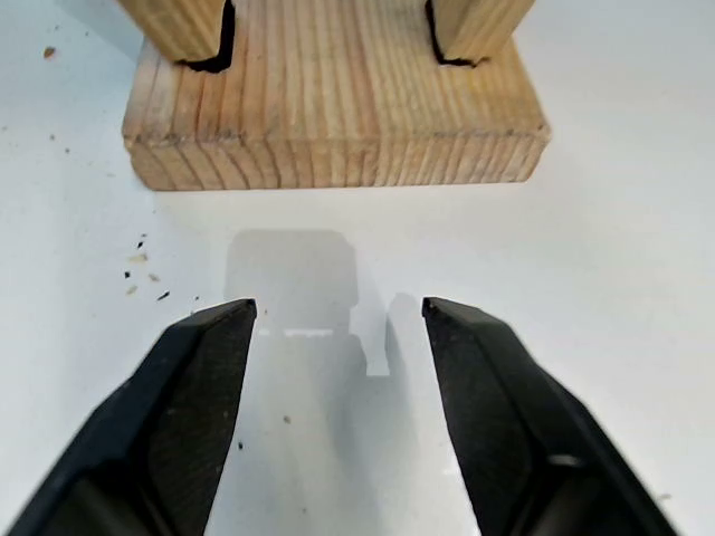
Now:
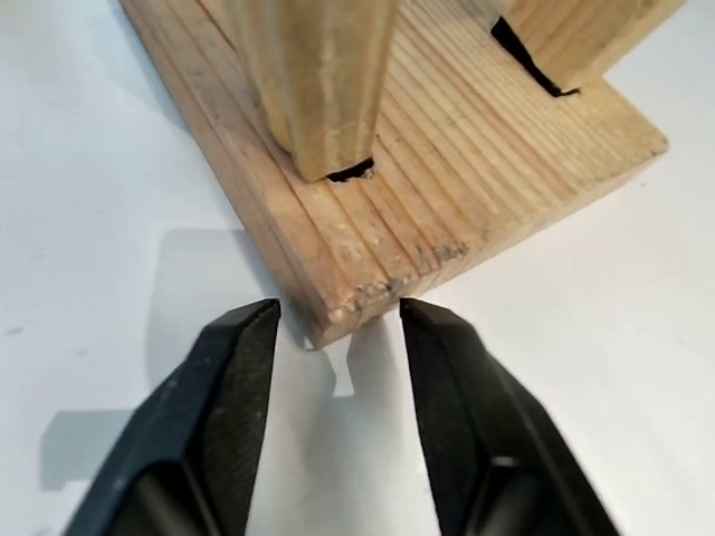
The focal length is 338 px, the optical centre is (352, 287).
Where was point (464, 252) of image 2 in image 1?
moved
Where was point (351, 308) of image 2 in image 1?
moved
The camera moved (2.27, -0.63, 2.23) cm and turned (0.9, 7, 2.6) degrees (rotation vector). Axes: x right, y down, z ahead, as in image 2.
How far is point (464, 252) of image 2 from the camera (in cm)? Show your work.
In image 1: it moved, so can't triangulate
Depth: about 10.1 cm
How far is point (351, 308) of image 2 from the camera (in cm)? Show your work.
In image 1: it moved, so can't triangulate
Depth: about 8.8 cm
